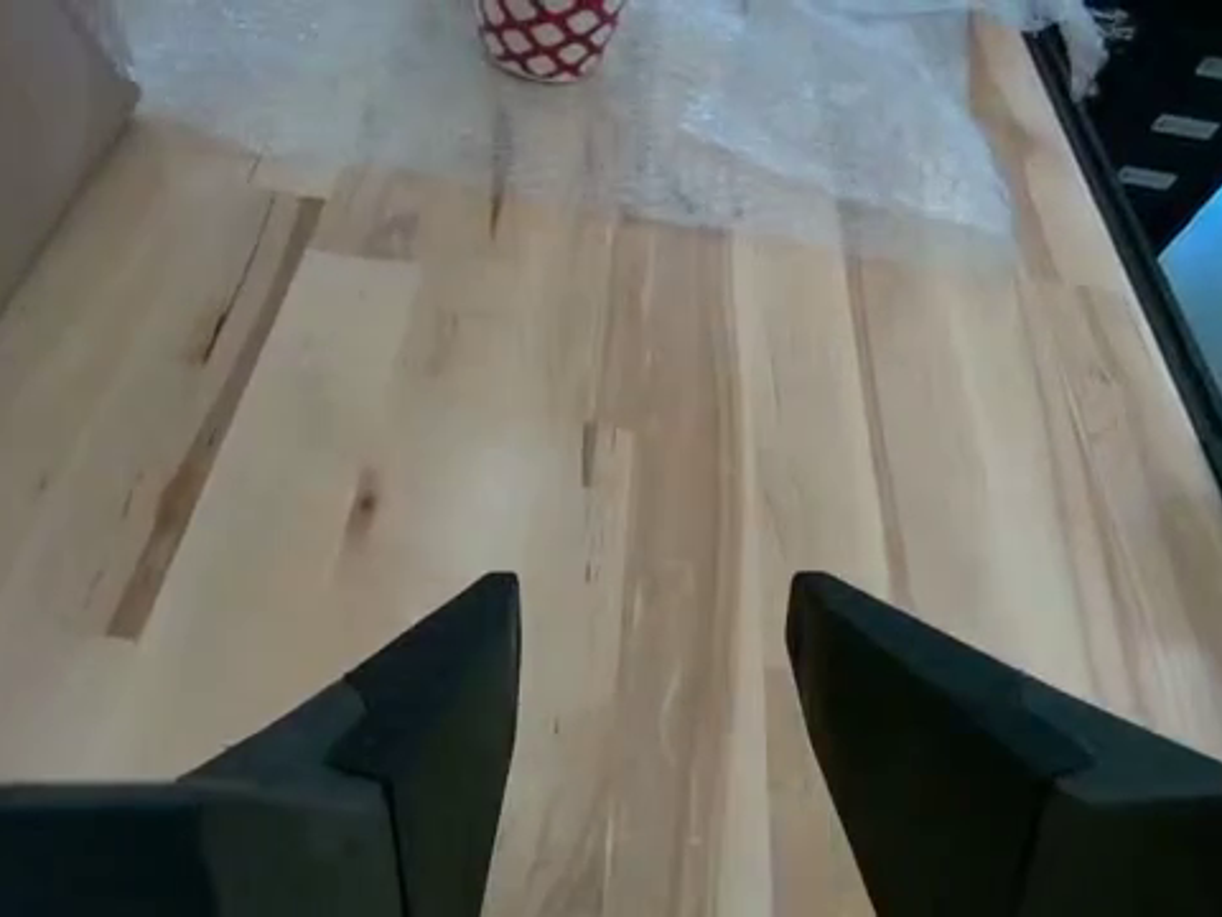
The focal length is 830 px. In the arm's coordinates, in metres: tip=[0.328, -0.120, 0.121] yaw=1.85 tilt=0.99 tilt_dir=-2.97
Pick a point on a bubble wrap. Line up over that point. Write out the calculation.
Bubble wrap: pixel (767, 118)
Spot straight below the gripper: (551, 831)
Gap right in the picture ≈ 0.097 m
Gap up in the picture ≈ 0.334 m
Picture right, in the arm's axes = (cos(yaw), sin(yaw)) = (cos(1.85), sin(1.85)) = (-0.276, 0.961)
Picture up, in the arm's axes = (-sin(yaw), cos(yaw)) = (-0.961, -0.276)
Move = gap right * picture right + gap up * picture up = 0.097 * (-0.276, 0.961) + 0.334 * (-0.961, -0.276) = (-0.348, 0.001) m
New position = tip + move = (0.328, -0.120) + (-0.348, 0.001) = (-0.020, -0.119) m
Distance to move = sqrt((-0.348)^2 + 0.001^2) = 0.348 m
Lined up to begin with (within 0.02 m)? 0.348 >= 0.02, so no
